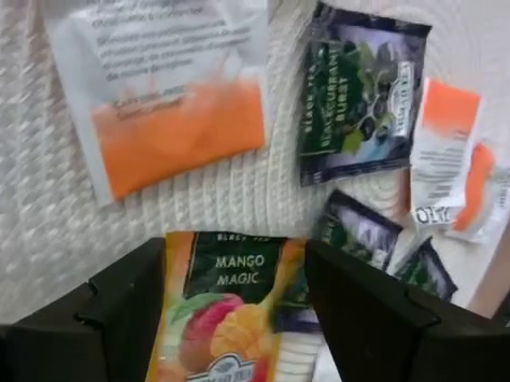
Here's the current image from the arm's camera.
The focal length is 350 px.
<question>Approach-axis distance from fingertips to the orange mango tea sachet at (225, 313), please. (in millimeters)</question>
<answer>8 millimeters</answer>
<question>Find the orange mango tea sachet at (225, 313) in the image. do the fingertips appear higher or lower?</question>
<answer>higher</answer>
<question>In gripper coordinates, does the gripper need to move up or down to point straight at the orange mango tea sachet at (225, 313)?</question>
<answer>down</answer>
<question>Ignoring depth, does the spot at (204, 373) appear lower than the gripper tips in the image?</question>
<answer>yes</answer>
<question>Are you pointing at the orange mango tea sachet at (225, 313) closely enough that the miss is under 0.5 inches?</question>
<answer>no</answer>
